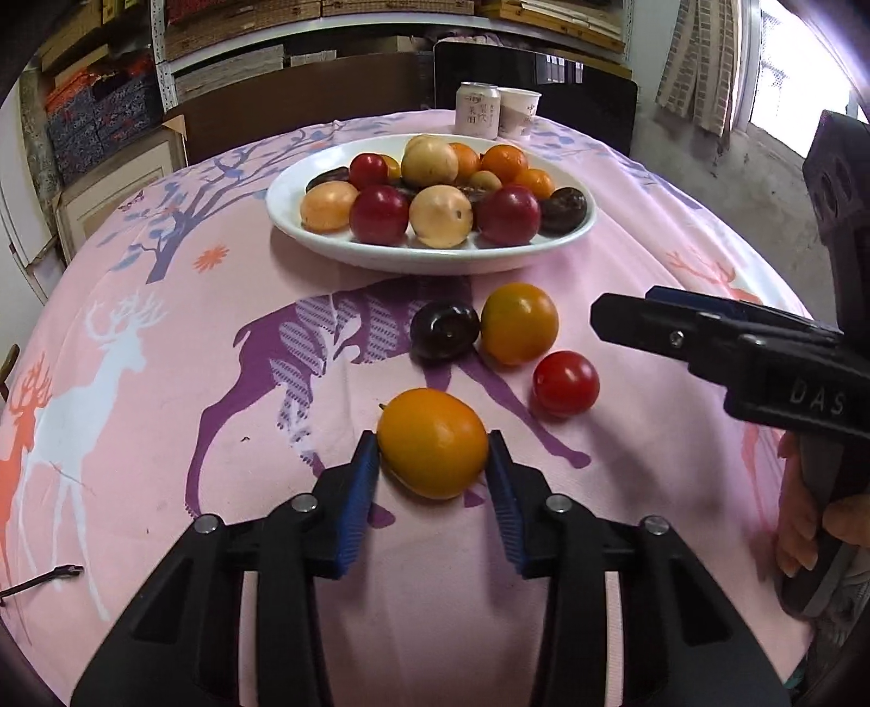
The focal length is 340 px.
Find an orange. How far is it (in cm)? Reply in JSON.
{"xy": [433, 442], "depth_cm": 10.4}
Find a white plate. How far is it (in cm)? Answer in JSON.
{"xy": [412, 259], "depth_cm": 15.3}
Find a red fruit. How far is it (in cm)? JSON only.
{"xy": [509, 214], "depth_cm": 18.2}
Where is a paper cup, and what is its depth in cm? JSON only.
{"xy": [517, 104], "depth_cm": 37.7}
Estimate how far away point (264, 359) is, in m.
0.159
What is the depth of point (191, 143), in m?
0.714
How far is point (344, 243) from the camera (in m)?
0.156
